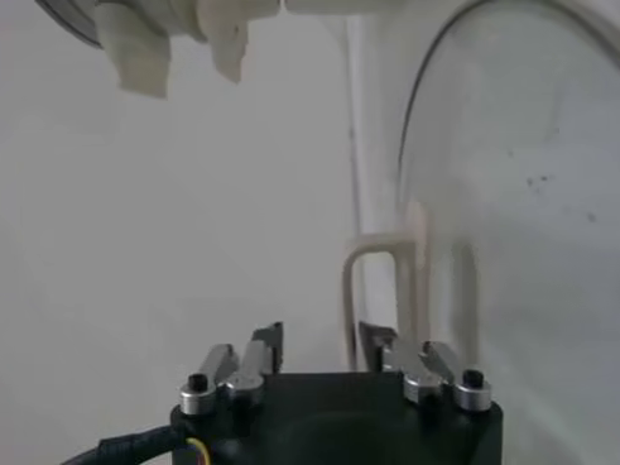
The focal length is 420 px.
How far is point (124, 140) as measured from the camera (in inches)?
23.59

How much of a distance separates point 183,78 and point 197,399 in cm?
53.9

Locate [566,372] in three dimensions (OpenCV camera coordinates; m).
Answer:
(0.098, 0.053, 0.158)

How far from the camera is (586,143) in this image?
0.14 m

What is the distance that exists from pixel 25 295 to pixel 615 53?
0.76 meters

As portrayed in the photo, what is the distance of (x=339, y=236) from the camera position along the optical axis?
2.073ft

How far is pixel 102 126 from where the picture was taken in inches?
23.42

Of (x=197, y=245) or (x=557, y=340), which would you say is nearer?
(x=557, y=340)

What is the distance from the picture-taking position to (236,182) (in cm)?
61.5

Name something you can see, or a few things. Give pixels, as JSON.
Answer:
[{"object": "glass lid", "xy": [549, 202]}]

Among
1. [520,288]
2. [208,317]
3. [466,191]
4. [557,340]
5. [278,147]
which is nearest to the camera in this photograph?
[557,340]

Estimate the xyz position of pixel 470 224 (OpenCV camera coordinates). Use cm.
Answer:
(8.9, -0.5, 23.3)

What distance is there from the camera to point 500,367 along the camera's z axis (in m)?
0.21

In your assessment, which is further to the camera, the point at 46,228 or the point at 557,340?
the point at 46,228

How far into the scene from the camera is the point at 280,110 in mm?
599

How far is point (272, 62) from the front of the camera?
1.923 feet

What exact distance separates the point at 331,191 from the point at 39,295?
1.586 ft

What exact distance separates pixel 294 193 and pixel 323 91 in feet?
0.50
